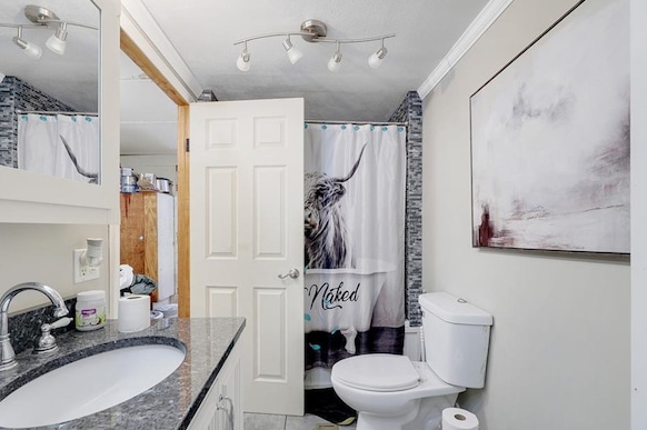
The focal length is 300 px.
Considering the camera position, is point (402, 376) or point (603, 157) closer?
point (603, 157)

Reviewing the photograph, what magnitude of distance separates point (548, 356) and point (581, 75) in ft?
3.03

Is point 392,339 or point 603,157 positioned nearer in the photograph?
point 603,157

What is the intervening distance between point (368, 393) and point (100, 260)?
4.02 ft

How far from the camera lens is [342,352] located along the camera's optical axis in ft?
6.76

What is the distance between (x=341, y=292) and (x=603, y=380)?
4.60 feet

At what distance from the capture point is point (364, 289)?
2083mm

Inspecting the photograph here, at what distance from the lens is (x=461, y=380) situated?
1.36 m

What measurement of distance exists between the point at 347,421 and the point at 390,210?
136 cm

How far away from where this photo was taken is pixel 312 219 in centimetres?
212

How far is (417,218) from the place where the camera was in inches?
84.9

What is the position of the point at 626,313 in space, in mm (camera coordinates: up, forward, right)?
(-265, 799, 805)

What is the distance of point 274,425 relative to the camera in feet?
5.64

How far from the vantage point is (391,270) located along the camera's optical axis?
2.12 meters

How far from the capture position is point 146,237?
3355 mm

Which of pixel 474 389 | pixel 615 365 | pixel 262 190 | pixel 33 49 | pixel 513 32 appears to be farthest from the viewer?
pixel 262 190

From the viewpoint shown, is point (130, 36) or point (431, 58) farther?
point (431, 58)

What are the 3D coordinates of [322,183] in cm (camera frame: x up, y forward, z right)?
(22, 213, -1)

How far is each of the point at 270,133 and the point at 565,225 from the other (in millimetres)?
1544

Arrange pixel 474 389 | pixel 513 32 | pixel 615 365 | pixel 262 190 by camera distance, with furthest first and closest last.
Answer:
1. pixel 262 190
2. pixel 474 389
3. pixel 513 32
4. pixel 615 365

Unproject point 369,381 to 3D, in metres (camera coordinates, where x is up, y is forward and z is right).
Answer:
(-0.78, 1.35, 0.21)

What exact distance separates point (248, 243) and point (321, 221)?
55 centimetres

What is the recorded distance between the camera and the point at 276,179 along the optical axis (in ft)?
6.17
